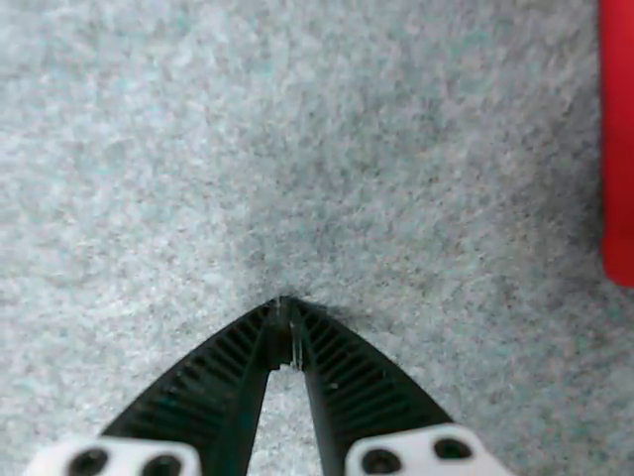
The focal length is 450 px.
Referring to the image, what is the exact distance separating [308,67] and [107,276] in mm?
73

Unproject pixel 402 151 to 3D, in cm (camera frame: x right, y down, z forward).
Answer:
(2.3, -2.0, 10.7)

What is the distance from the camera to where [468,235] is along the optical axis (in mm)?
113

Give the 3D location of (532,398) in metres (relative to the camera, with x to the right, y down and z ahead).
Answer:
(0.063, 0.046, 0.127)

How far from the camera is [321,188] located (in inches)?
4.32

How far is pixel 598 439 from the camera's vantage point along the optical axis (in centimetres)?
13.0

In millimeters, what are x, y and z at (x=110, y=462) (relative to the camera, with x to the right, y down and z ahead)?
(-32, 37, 73)

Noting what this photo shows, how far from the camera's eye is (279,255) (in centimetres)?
11.5

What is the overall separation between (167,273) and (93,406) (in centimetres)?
4.9

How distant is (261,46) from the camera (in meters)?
0.101

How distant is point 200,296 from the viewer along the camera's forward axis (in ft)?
0.390

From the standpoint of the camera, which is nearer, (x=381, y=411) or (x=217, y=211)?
(x=381, y=411)

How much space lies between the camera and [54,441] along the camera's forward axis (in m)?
0.134

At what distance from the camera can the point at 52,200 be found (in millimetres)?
112

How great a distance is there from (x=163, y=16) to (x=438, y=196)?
0.246 ft

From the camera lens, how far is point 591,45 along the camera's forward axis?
0.099 meters

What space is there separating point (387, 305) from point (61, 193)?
87 millimetres

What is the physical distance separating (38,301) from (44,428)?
42mm

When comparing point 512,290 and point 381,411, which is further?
point 512,290

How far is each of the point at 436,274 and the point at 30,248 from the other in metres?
0.104

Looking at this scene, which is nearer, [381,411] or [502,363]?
[381,411]
